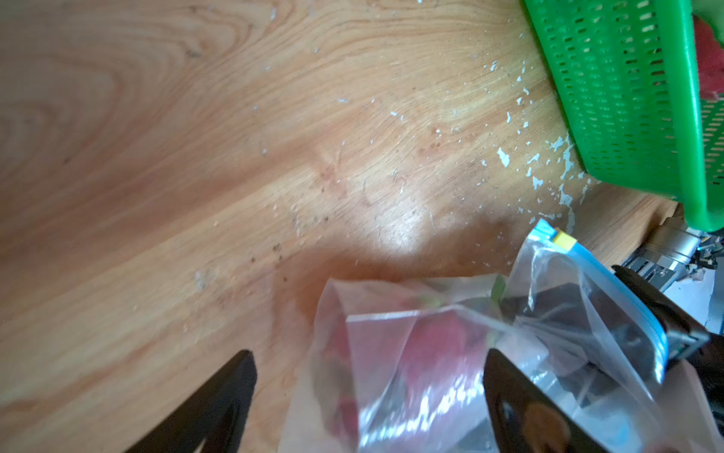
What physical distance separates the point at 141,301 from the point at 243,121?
0.117 m

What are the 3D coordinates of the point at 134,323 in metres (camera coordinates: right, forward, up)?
(-0.139, 0.151, -0.058)

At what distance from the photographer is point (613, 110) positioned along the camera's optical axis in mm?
206

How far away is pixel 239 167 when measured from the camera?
156mm

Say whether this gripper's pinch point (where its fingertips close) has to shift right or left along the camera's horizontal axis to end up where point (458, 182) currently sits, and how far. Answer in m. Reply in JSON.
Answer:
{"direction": "right", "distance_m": 0.081}

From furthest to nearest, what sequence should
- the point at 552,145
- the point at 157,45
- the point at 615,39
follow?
the point at 552,145 > the point at 615,39 > the point at 157,45

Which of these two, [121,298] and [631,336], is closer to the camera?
[121,298]

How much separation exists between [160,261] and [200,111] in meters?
0.085

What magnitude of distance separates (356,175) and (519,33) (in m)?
0.184

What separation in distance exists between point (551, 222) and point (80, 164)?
0.386m

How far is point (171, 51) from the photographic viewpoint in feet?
0.438

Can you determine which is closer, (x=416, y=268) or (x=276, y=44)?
(x=276, y=44)

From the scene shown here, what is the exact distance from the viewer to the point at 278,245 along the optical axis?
174 mm

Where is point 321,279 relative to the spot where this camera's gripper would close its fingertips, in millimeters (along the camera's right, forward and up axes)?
(-34, 96, 8)

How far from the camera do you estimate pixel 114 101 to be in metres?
0.129

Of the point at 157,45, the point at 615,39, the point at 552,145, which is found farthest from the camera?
the point at 552,145

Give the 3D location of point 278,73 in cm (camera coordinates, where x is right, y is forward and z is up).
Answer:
(-5.4, 15.4, 8.3)

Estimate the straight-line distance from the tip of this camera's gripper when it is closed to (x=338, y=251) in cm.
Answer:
10.3

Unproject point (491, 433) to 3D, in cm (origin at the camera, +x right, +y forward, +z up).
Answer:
(7.2, 14.6, -11.6)

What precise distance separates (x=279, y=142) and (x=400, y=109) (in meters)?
0.090

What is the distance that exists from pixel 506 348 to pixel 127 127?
248 mm

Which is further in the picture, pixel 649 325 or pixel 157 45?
pixel 649 325

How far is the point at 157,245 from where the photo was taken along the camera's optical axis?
0.148 meters

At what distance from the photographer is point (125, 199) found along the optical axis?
0.138 m

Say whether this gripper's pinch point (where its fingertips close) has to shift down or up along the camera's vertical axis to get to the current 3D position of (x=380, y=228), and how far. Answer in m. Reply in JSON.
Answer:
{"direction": "up", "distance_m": 0.043}

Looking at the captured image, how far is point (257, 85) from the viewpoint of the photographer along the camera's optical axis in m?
0.151

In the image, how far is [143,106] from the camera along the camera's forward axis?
134 millimetres
